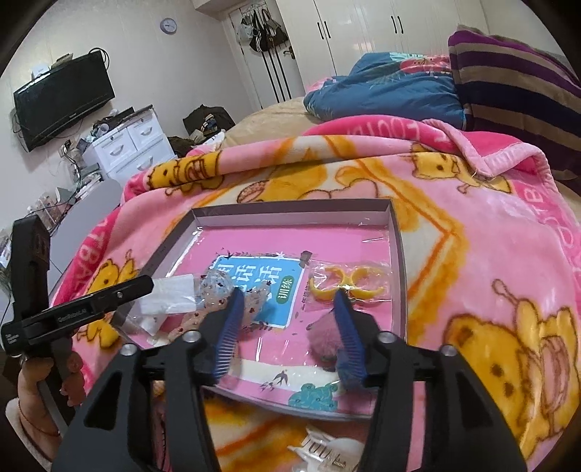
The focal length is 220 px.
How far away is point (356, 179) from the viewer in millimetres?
354

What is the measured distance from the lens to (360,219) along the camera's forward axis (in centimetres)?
26.8

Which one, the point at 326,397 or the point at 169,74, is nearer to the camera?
the point at 326,397

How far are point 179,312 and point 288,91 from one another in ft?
10.778

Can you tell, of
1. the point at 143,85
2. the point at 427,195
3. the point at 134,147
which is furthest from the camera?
the point at 143,85

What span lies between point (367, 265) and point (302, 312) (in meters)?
0.079

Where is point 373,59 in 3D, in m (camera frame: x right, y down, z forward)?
(0.249, -0.537, 0.465)

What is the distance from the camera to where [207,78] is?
2010 mm

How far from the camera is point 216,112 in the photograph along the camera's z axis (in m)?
1.897

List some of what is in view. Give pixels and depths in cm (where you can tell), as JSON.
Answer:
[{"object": "white clip", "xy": [327, 454]}, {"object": "pink puff", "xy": [321, 341], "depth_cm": 15.0}, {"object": "flat box", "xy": [398, 254], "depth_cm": 19.4}]

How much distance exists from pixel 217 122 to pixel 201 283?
2149mm

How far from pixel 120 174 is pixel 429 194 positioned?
1.494 meters

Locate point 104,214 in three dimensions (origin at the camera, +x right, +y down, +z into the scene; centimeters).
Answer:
(-102.7, -14.1, 91.5)

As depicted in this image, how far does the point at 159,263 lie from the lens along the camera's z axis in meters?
0.283

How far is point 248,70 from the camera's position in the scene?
2.545 meters

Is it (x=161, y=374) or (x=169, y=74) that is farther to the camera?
(x=169, y=74)

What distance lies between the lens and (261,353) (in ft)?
0.597

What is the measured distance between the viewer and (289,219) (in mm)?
303
